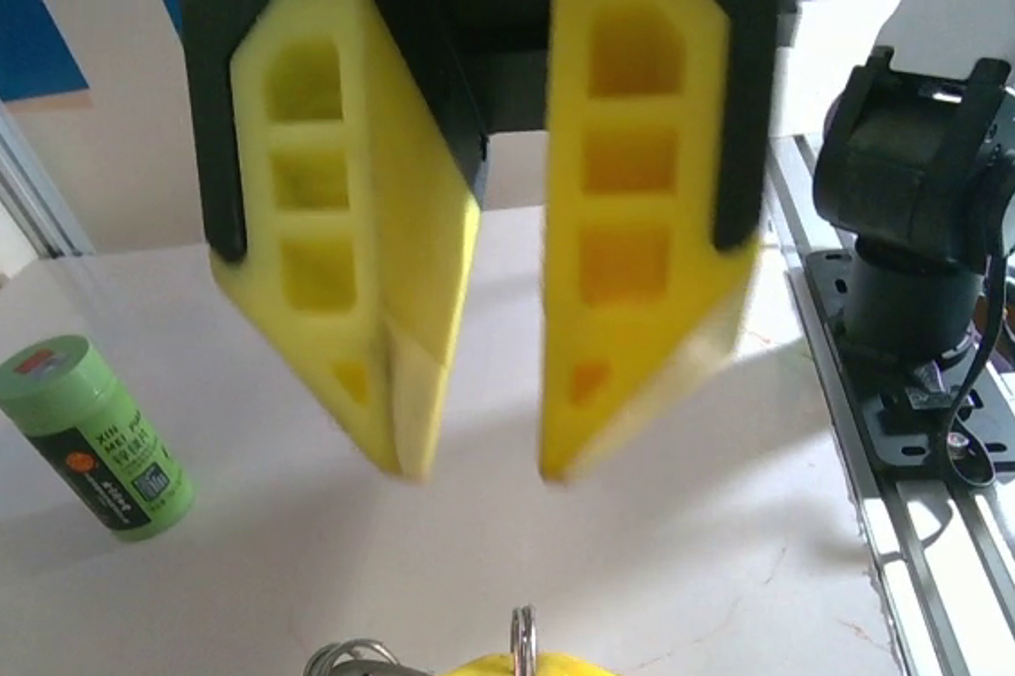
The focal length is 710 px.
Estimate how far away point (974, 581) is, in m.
0.293
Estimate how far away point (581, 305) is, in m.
0.086
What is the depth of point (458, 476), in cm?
38.8
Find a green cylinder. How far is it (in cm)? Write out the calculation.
Pixel: (54, 388)
Edge pixels: (23, 350), (174, 522)
Apparent size = √((174 - 23)² + (522 - 350)²) = 229 px
Actual size ≈ 11.5 cm
Depth = focal length · actual size / apparent size = 710 · 11.5 / 229 = 35.7 cm
